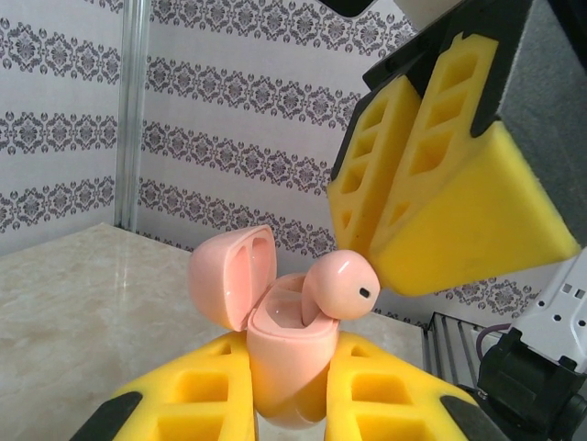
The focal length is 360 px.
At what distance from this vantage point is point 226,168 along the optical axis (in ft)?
2.54

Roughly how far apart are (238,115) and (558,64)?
2.308 ft

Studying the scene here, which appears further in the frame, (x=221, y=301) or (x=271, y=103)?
(x=271, y=103)

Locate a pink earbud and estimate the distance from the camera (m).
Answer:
(341, 285), 0.077 m

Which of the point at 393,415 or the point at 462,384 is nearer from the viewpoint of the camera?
the point at 393,415

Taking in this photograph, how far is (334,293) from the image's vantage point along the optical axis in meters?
0.08

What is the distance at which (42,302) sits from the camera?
513mm

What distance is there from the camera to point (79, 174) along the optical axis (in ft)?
2.40

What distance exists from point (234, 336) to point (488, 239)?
2.39 inches

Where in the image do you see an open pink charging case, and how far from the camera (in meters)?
(284,345), 0.073 meters

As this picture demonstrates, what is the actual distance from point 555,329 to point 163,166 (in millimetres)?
757

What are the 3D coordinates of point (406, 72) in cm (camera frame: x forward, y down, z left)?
(11.0, -4.6, -3.7)

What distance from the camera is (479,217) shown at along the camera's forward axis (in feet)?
0.24

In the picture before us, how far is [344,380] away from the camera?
69 millimetres

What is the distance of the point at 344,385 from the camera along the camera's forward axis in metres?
0.07

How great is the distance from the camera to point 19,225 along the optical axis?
638 mm

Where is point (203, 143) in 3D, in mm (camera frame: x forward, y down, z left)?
(776, -171, 181)

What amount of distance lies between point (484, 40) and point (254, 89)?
0.68 meters

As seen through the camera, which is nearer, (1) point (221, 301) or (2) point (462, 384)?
(1) point (221, 301)
